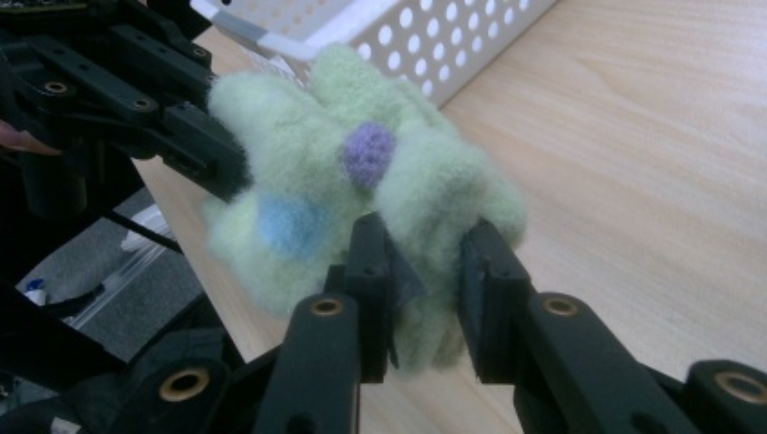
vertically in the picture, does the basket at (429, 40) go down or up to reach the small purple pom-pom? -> Down.
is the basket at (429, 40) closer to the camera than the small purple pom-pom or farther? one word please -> Farther.
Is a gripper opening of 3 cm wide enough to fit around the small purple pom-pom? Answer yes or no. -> Yes.
